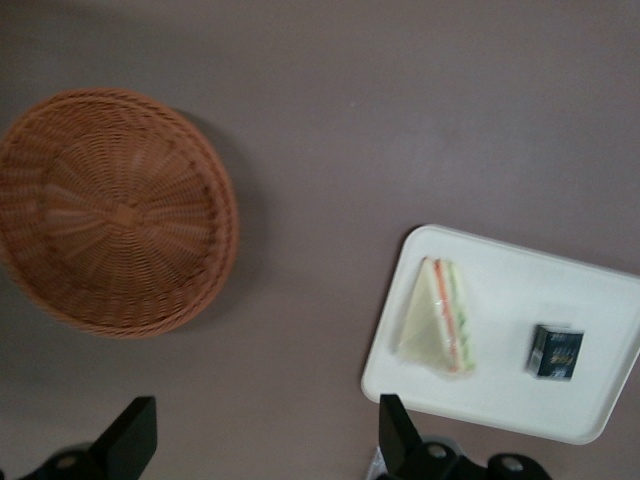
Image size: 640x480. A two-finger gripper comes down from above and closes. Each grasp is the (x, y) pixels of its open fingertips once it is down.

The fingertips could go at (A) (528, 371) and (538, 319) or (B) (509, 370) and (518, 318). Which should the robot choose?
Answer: A

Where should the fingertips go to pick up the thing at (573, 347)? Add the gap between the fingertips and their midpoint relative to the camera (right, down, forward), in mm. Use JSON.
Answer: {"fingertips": [[527, 373], [558, 318]], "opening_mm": 89, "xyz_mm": [306, 140, 536]}

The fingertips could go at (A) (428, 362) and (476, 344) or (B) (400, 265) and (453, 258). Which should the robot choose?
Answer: A

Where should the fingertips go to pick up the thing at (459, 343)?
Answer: [[417, 341], [484, 332]]

